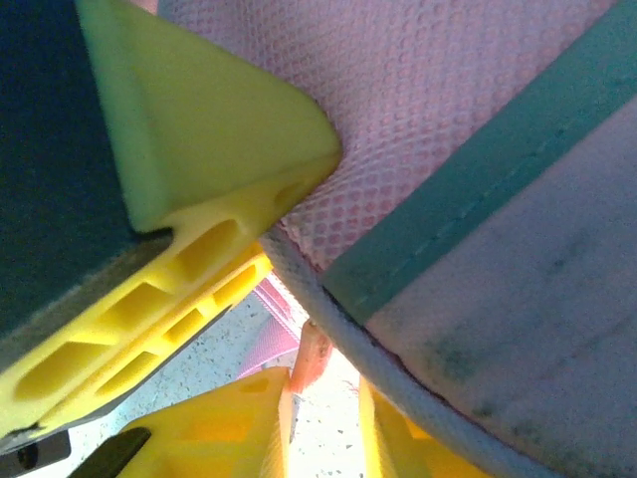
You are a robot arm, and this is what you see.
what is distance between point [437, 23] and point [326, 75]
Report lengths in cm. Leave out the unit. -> 1.9
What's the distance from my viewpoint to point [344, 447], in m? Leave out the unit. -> 0.186
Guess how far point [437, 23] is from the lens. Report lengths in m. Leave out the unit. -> 0.056
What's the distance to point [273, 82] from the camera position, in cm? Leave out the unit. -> 6.1
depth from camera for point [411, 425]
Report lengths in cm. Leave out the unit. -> 6.3
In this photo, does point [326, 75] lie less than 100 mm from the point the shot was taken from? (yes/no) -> yes
